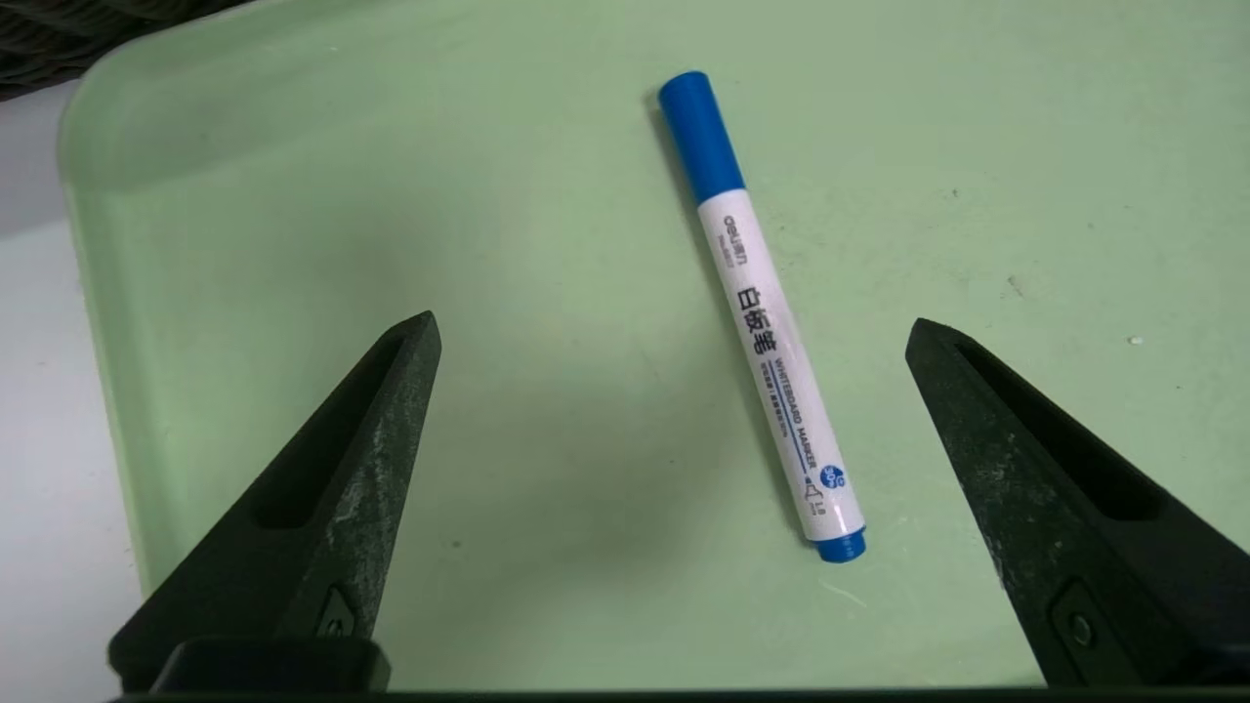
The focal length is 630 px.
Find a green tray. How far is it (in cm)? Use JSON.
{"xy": [354, 162], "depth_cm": 20.1}
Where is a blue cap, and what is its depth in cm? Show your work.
Position in the image: (687, 101)
Edges: (678, 76), (722, 192)
Size in the image = sqrt((722 - 678)^2 + (192 - 76)^2) = 124 px
Actual size ≈ 3.7 cm
Distance from the camera = focal length * actual size / size in the image = 630 * 3.7 / 124 = 18.8 cm
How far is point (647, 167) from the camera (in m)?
0.195
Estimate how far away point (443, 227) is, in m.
0.197
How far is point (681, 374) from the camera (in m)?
0.188
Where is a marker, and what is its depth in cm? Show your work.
Position in the image: (805, 437)
Edges: (681, 74), (846, 561)
Size in the image = sqrt((846 - 681)^2 + (561 - 74)^2) = 514 px
Actual size ≈ 14.3 cm
Distance from the camera = focal length * actual size / size in the image = 630 * 14.3 / 514 = 17.5 cm
